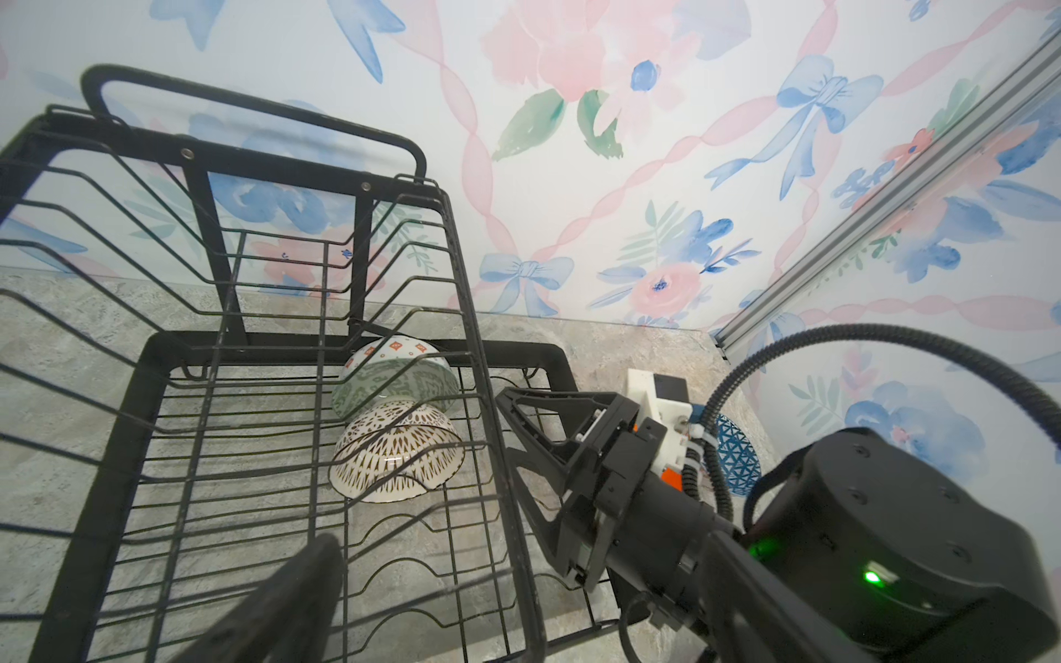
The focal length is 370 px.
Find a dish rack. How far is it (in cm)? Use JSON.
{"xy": [130, 343], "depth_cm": 36.2}
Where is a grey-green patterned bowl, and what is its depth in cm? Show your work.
Pixel: (429, 380)
Edges: (336, 385), (445, 360)
Size in pixels = sqrt((445 - 336)^2 + (385 - 360)^2) = 112 px
Actual size: about 9.9 cm
Depth = focal length * actual size / size in pixels = 370 * 9.9 / 112 = 32.7 cm
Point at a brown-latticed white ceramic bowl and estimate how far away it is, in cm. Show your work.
Pixel: (377, 457)
Edges: (331, 483), (452, 423)
Size in pixels = sqrt((452 - 331)^2 + (483 - 423)^2) = 135 px
Actual size: about 12.6 cm
Depth = focal length * actual size / size in pixels = 370 * 12.6 / 135 = 34.5 cm
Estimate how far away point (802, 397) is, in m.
0.681
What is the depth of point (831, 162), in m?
0.517
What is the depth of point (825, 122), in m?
0.467
